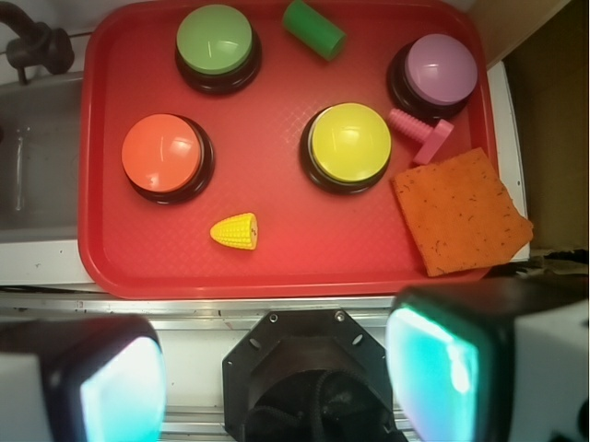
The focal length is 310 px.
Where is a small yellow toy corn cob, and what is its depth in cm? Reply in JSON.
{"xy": [234, 230], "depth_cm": 27.3}
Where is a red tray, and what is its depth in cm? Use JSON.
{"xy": [101, 184], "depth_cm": 30.1}
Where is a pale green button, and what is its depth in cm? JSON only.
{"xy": [215, 41], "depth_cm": 28.2}
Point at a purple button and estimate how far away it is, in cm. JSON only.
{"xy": [438, 70], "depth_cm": 29.4}
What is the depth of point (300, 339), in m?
0.27
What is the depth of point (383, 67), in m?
0.32
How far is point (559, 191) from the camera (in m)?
0.29
